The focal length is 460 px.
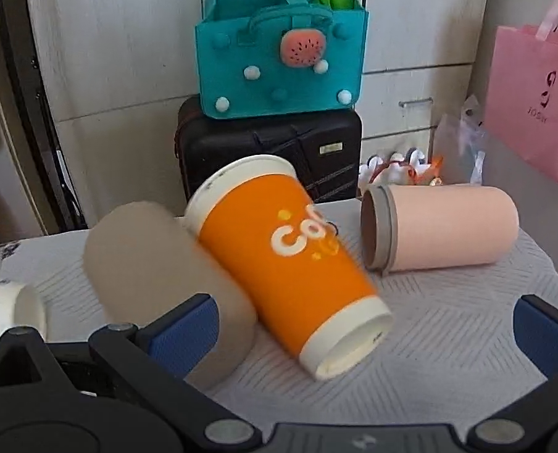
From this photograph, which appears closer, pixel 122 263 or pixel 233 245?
pixel 122 263

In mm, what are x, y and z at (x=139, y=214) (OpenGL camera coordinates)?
(-87, 6, -278)

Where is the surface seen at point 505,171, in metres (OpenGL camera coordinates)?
(0.548, 0.130, -1.026)

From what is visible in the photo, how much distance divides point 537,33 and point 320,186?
1.768 ft

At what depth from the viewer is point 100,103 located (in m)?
0.888

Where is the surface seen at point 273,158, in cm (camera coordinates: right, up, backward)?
(-0.4, 4.6, -31.7)

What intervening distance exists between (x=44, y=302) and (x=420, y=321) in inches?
10.77

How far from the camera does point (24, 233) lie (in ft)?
3.702

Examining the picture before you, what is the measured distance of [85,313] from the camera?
1.009 feet

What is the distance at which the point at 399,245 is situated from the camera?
0.981ft

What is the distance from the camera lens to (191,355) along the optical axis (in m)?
0.129

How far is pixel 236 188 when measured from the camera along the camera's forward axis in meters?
0.293

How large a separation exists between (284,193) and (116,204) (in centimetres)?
85.5

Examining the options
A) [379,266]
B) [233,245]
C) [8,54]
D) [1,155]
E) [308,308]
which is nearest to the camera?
[308,308]

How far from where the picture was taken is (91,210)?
1046 mm

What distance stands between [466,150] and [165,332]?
1127 millimetres

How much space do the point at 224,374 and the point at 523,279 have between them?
9.26 inches

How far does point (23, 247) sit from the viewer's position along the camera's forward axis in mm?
351

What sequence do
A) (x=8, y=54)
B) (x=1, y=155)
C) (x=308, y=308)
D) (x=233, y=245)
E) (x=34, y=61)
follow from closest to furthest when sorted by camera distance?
(x=308, y=308), (x=233, y=245), (x=8, y=54), (x=34, y=61), (x=1, y=155)

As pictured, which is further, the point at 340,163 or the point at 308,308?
the point at 340,163

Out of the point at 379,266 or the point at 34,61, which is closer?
the point at 379,266

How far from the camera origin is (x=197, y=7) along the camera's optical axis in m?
0.817

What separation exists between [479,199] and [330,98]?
0.547 meters
